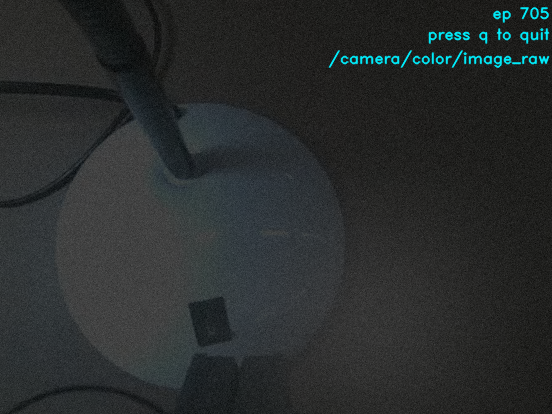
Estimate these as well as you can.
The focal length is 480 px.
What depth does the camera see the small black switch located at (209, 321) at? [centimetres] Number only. 20.8
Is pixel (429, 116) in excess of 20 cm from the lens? yes
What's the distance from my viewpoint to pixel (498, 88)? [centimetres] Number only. 25.8
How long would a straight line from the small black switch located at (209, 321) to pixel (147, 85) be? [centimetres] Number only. 11.8
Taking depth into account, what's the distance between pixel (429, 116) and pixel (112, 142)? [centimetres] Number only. 16.2
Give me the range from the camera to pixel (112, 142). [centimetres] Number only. 23.6
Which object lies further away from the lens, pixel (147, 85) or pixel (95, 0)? pixel (147, 85)
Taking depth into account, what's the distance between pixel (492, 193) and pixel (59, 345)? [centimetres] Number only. 23.1
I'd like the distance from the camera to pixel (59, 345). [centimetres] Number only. 22.8
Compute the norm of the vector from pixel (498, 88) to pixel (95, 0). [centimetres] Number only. 22.8
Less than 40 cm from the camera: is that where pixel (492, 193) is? yes
